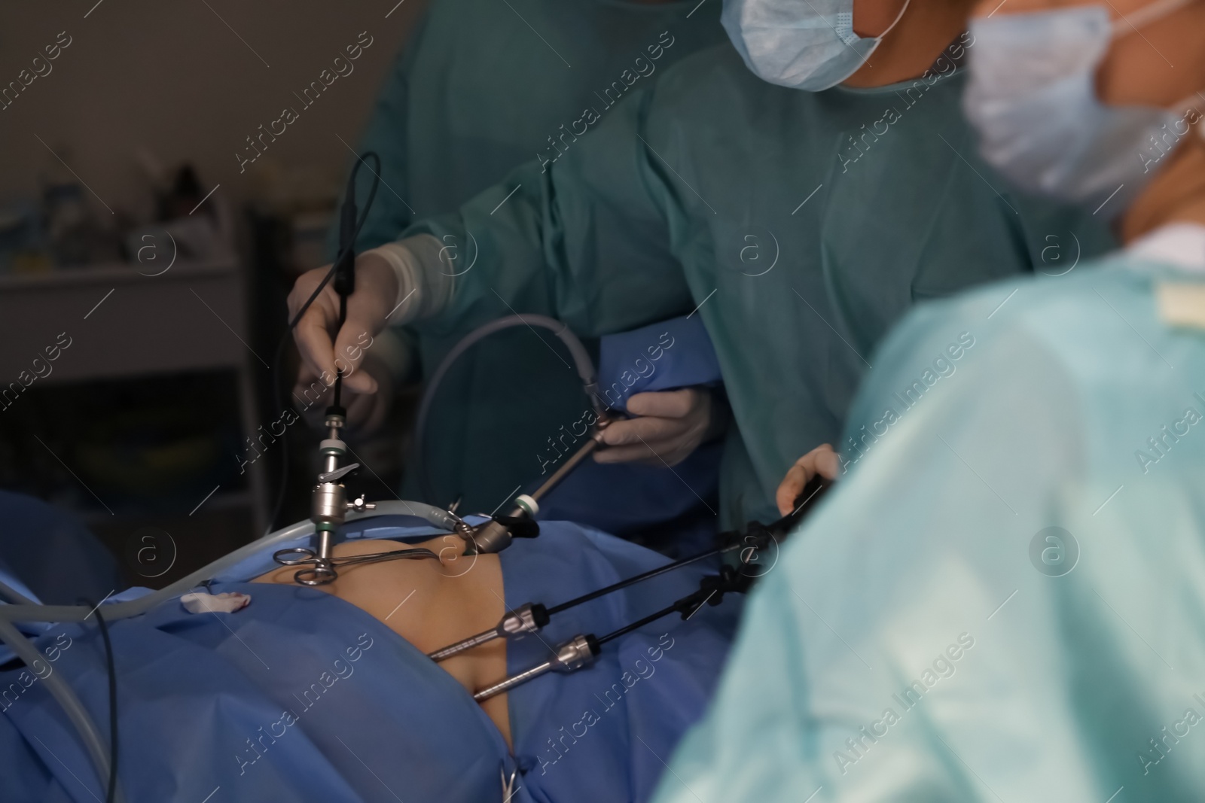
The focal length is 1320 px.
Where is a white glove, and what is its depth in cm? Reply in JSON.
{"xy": [367, 308], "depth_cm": 108.4}
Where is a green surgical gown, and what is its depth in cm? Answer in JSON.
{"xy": [753, 236], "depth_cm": 105.9}
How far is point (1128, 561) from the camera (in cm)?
61.2
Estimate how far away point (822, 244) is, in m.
1.006
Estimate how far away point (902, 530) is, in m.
0.612
